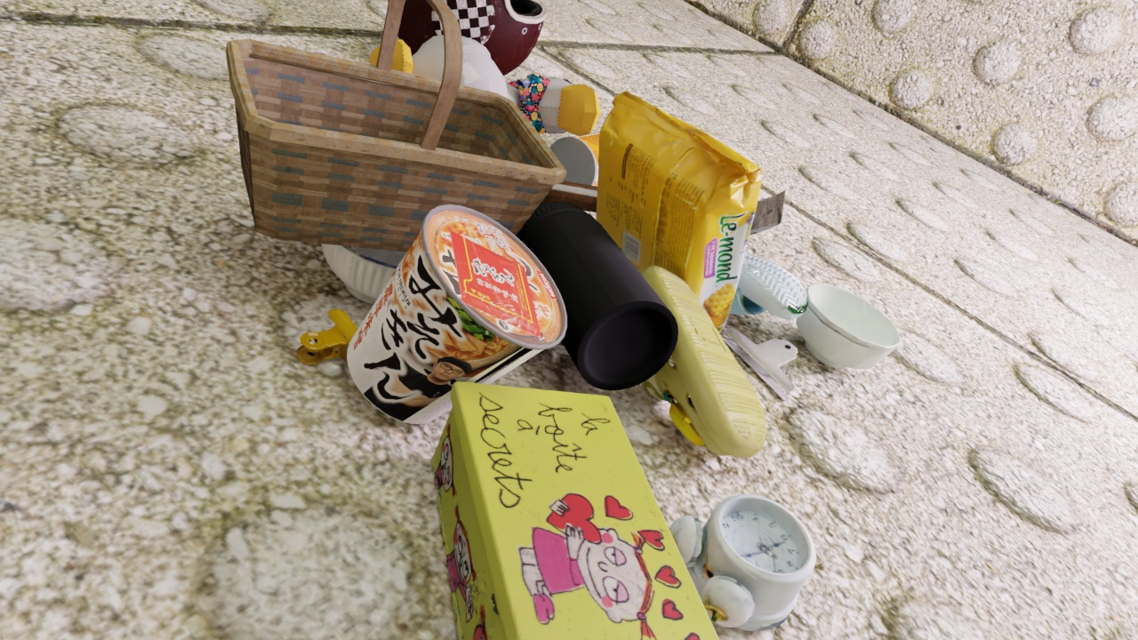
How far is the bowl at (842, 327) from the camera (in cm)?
92.9
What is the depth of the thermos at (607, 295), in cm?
70.9
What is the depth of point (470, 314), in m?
0.517
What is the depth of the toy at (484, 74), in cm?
97.1
